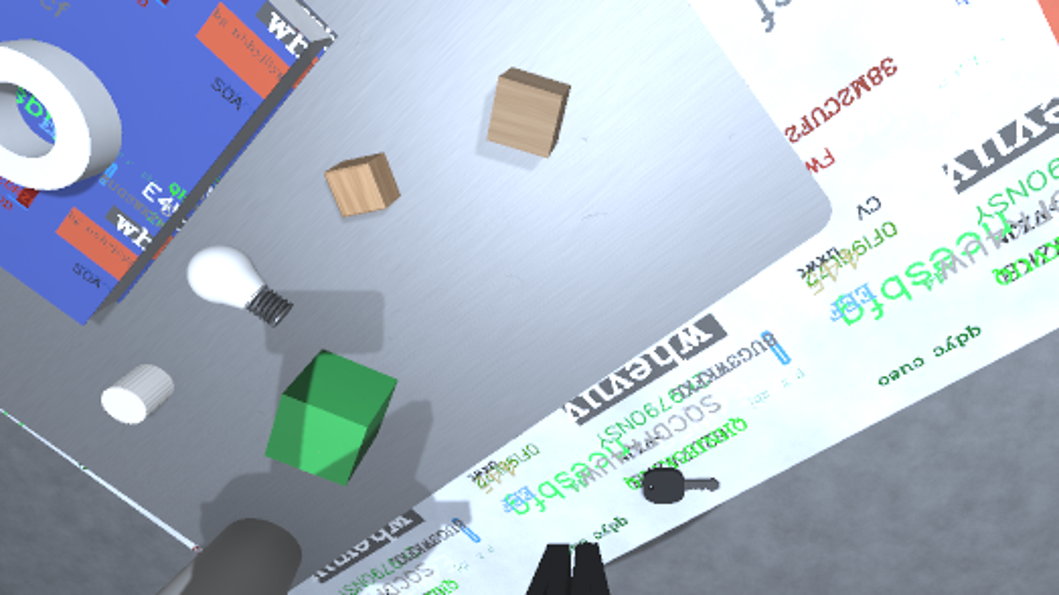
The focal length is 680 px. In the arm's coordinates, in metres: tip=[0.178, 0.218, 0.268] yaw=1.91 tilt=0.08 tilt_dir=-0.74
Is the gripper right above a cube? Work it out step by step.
Cube: pixel (527, 112)
Where the gripper would land: (636, 179)
Offset right in the image ≈ -0.045 m
Offset up in the image ≈ 0.038 m
Image right, in the arm's axes = (cos(yaw), sin(yaw)) = (cos(1.91), sin(1.91)) = (-0.333, 0.943)
Image up, in the arm's axes = (-sin(yaw), cos(yaw)) = (-0.943, -0.333)
Move = offset right × image right + offset up × image up = -0.045 × (-0.333, 0.943) + 0.038 × (-0.943, -0.333) = (-0.021, -0.055) m
New position = tip + move = (0.178, 0.218) + (-0.021, -0.055) = (0.157, 0.163) m
Distance to move = √((-0.021)² + (-0.055)²) = 0.059 m
Lined up (within 0.02 m)? 0.059 ≥ 0.02, so no
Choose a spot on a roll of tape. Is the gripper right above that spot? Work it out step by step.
Roll of tape: pixel (67, 104)
Where the gripper would land: (636, 179)
Offset right in the image ≈ -0.235 m
Offset up in the image ≈ 0.046 m
Image right, in the arm's axes = (cos(yaw), sin(yaw)) = (cos(1.91), sin(1.91)) = (-0.333, 0.943)
Image up, in the arm's axes = (-sin(yaw), cos(yaw)) = (-0.943, -0.333)
Move = offset right × image right + offset up × image up = -0.235 × (-0.333, 0.943) + 0.046 × (-0.943, -0.333) = (0.035, -0.237) m
New position = tip + move = (0.178, 0.218) + (0.035, -0.237) = (0.213, -0.019) m
Distance to move = √(0.035² + (-0.237)²) = 0.240 m
Lined up (within 0.02 m)? 0.240 ≥ 0.02, so no
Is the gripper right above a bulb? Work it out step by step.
Bulb: pixel (235, 284)
Where the gripper would land: (636, 179)
Offset right in the image ≈ -0.202 m
Offset up in the image ≈ -0.047 m
Image right, in the arm's axes = (cos(yaw), sin(yaw)) = (cos(1.91), sin(1.91)) = (-0.333, 0.943)
Image up, in the arm's axes = (-sin(yaw), cos(yaw)) = (-0.943, -0.333)
Move = offset right × image right + offset up × image up = -0.202 × (-0.333, 0.943) + (-0.047) × (-0.943, -0.333) = (0.112, -0.175) m
New position = tip + move = (0.178, 0.218) + (0.112, -0.175) = (0.290, 0.043) m
Distance to move = √(0.112² + (-0.175)²) = 0.208 m
Lined up (within 0.02 m)? 0.208 ≥ 0.02, so no
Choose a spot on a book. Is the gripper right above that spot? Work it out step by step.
Book: pixel (169, 86)
Where the gripper would land: (636, 179)
Offset right in the image ≈ -0.202 m
Offset up in the image ≈ 0.050 m
Image right, in the arm's axes = (cos(yaw), sin(yaw)) = (cos(1.91), sin(1.91)) = (-0.333, 0.943)
Image up, in the arm's axes = (-sin(yaw), cos(yaw)) = (-0.943, -0.333)
Move = offset right × image right + offset up × image up = -0.202 × (-0.333, 0.943) + 0.050 × (-0.943, -0.333) = (0.020, -0.207) m
New position = tip + move = (0.178, 0.218) + (0.020, -0.207) = (0.198, 0.011) m
Distance to move = √(0.020² + (-0.207)²) = 0.208 m
Lined up (within 0.02 m)? 0.208 ≥ 0.02, so no
